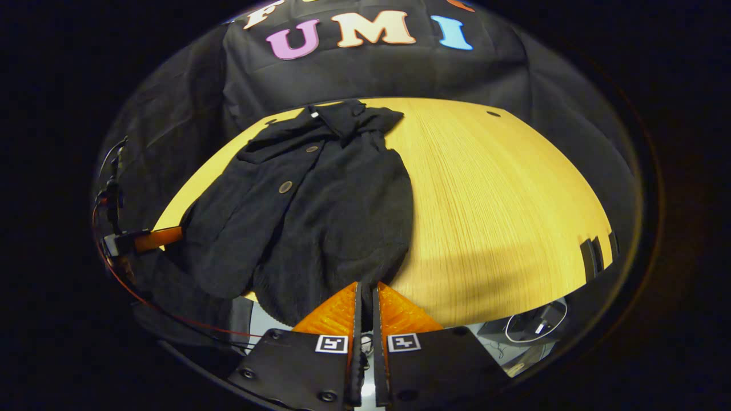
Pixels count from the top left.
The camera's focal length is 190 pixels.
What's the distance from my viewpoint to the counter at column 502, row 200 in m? Roughly 0.187m
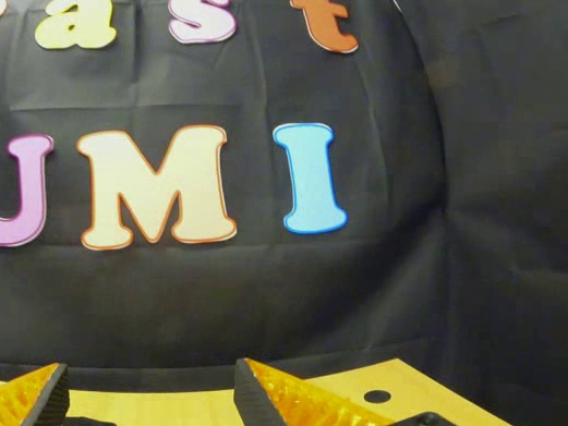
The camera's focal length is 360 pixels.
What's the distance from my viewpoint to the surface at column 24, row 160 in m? Roughly 0.669m
